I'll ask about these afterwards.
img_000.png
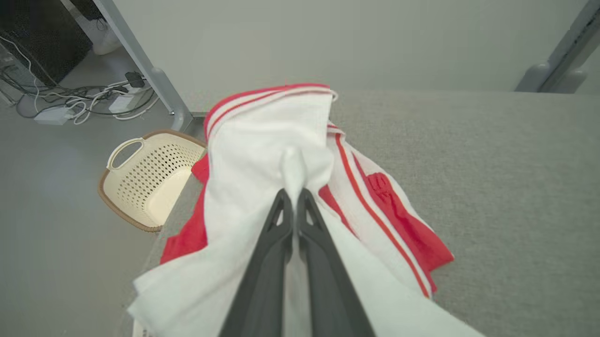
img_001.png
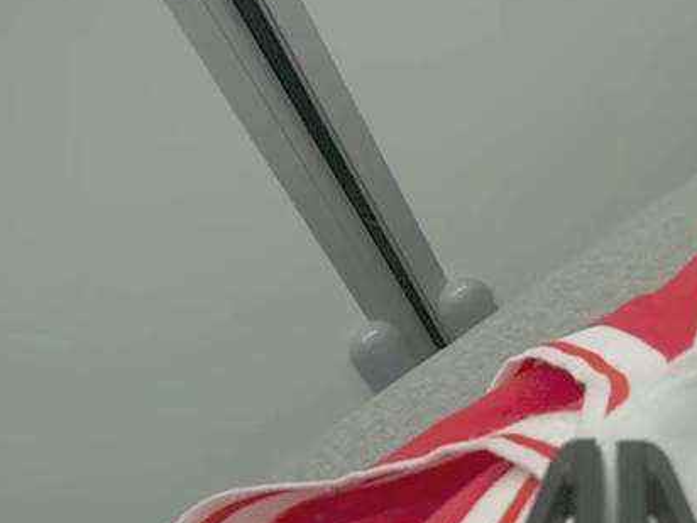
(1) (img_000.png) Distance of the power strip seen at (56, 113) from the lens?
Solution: 44.0 in
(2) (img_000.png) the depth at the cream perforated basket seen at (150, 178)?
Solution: 26.2 in
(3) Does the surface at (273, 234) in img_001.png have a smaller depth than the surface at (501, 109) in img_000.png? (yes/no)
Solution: no
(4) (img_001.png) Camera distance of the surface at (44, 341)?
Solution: 21.3 in
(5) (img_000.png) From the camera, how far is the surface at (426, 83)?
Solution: 21.4 in
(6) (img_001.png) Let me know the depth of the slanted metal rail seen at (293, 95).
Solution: 21.2 in
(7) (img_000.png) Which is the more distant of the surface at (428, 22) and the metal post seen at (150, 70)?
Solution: the metal post seen at (150, 70)
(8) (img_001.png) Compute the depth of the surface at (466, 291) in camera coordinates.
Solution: 23.5 in
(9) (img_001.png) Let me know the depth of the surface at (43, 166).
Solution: 20.4 in
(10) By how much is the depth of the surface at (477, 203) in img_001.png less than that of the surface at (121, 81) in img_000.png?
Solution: 23.7 in
